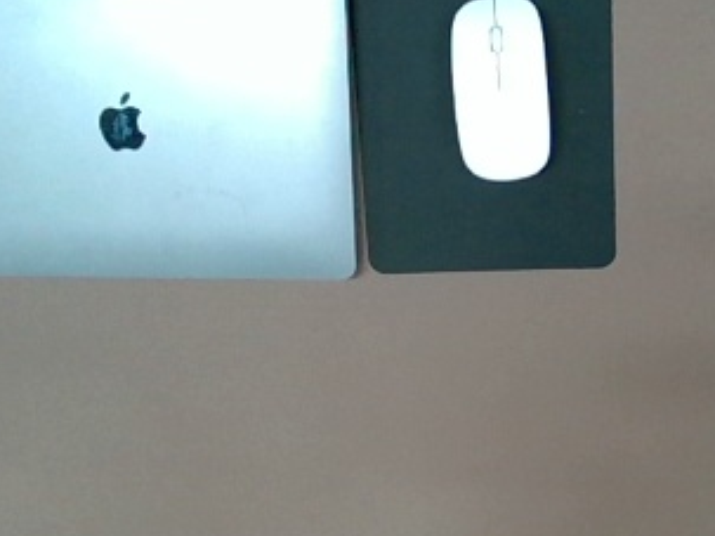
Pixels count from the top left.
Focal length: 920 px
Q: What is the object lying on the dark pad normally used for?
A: Controlling a computer's cursor
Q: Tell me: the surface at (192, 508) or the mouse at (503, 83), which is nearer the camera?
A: The mouse at (503, 83)
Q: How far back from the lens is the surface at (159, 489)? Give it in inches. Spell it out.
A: Twenty-seven inches
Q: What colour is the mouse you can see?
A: The mouse is white.
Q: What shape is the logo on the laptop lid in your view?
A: A bitten apple
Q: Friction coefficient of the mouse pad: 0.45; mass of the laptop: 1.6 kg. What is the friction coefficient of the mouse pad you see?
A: The mouse pad's friction coefficient is 0.45.
